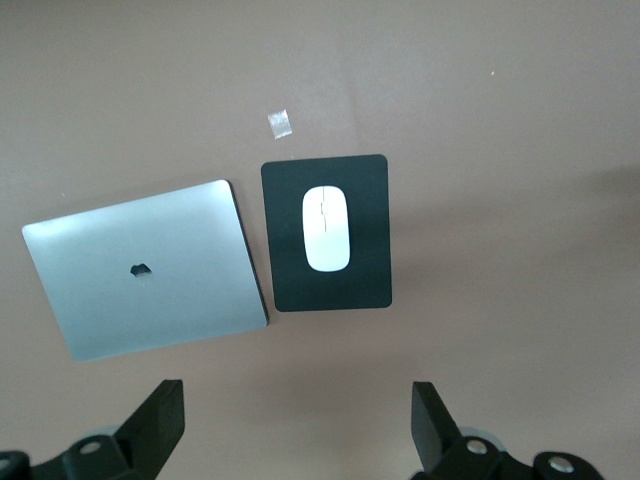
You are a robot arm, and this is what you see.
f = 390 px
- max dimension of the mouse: 115 mm
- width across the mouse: 61 mm
